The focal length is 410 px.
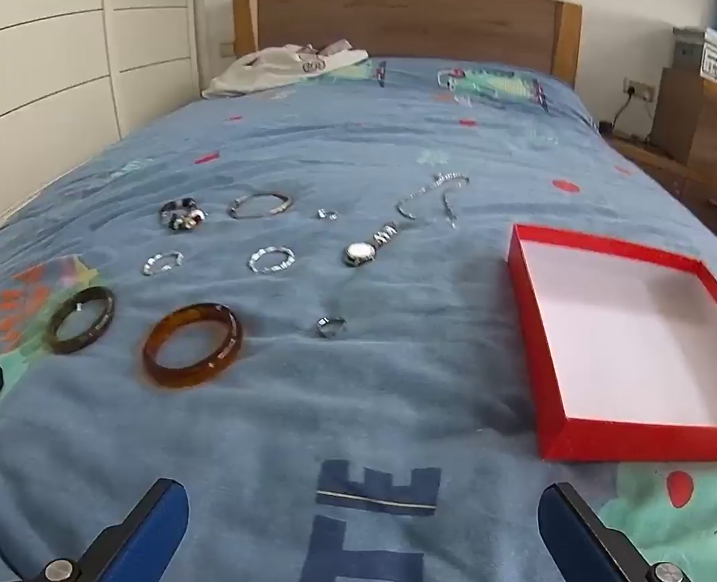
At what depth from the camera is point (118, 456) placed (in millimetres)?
197

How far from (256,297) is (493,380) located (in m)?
0.185

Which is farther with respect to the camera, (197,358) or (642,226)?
(642,226)

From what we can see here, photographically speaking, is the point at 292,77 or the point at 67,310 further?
the point at 292,77

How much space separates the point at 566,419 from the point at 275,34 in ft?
6.777

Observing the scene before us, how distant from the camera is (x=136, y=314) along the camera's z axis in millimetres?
307

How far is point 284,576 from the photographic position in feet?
0.499

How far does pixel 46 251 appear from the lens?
425mm

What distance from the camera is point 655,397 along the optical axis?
8.76 inches

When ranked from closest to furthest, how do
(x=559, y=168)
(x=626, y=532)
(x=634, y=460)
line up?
(x=626, y=532), (x=634, y=460), (x=559, y=168)

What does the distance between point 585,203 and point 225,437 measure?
1.655 ft

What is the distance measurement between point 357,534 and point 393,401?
8.0cm

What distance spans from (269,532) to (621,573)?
162mm

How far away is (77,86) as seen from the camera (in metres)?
1.106

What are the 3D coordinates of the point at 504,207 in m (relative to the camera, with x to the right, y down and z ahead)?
(0.167, -0.102, 0.453)

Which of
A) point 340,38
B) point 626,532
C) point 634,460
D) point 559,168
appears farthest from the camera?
point 340,38

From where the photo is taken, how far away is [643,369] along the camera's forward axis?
24.5 centimetres

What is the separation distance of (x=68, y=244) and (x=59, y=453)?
329mm

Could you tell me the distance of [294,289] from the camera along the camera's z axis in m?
0.317

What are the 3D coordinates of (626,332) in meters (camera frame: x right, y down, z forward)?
(0.210, 0.024, 0.275)

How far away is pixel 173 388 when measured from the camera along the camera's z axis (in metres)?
0.242

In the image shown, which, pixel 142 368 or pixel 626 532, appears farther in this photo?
pixel 142 368

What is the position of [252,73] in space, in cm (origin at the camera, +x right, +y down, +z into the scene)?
(-40.4, -86.7, 141.9)
